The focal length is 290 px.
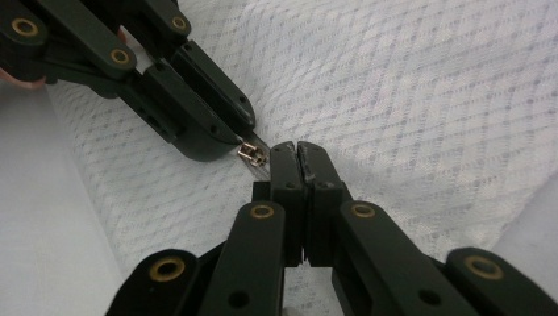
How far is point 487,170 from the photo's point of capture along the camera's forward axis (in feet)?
0.336

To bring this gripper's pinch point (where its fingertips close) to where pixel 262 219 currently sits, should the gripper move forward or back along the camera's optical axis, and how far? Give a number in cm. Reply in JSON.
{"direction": "back", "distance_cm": 4.4}

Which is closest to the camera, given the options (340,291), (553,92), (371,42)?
(340,291)

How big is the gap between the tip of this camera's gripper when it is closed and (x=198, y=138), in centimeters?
4.9

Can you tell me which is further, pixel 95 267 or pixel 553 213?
pixel 95 267

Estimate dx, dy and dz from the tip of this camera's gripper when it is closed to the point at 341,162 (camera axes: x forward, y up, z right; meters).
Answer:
(0.010, 0.007, 0.018)

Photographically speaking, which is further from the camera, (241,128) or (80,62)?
(241,128)

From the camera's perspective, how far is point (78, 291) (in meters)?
0.122

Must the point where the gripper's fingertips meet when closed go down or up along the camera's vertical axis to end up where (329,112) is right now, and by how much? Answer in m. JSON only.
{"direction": "up", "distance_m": 0.030}

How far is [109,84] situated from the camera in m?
0.116

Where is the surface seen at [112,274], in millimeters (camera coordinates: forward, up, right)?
(120, -49, -70)

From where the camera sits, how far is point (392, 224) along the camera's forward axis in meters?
0.066

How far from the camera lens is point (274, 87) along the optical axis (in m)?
0.148

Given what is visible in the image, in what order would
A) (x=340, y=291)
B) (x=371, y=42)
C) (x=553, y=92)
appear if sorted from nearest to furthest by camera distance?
(x=340, y=291) → (x=553, y=92) → (x=371, y=42)

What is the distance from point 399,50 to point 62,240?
181 mm

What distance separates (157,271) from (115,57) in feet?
0.300

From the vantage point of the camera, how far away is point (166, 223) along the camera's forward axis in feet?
0.415

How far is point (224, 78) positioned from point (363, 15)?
7.3 cm

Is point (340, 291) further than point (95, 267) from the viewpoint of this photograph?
No

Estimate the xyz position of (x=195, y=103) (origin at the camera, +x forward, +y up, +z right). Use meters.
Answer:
(0.124, 0.024, -0.036)

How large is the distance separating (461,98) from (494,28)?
0.109 ft

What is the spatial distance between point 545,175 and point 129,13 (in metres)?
0.183

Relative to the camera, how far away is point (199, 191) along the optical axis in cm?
12.9

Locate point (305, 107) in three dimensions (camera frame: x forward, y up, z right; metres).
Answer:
(0.138, 0.025, 0.014)

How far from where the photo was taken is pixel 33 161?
0.163 meters

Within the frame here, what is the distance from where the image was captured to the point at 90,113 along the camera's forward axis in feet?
0.529

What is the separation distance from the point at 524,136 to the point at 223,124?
118 millimetres
